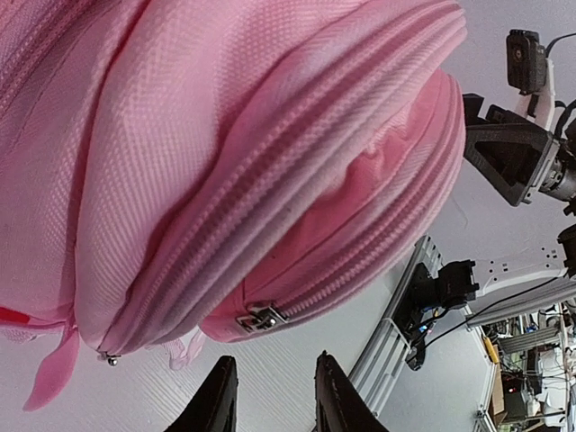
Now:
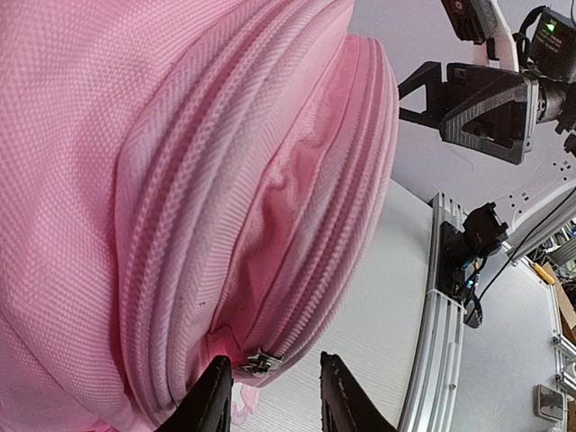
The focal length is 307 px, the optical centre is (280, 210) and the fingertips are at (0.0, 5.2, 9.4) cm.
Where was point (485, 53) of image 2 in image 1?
[526, 108]
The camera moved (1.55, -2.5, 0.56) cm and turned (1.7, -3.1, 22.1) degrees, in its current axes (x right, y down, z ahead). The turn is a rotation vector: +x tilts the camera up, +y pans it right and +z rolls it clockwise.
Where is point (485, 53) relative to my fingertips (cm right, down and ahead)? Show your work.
Match in image 1: (526, 108)
Lens distortion: too large to triangulate
Estimated depth ≈ 19.2 cm
Right of the camera ≈ 17.0 cm
Down from the camera ≈ -13.0 cm
Offset = (right, down, depth) - fingertips = (17.0, -13.0, 19.2) - (0.0, 5.2, 9.4) = (17.0, -18.2, 9.8) cm
Is that point where the fingertips would close? no
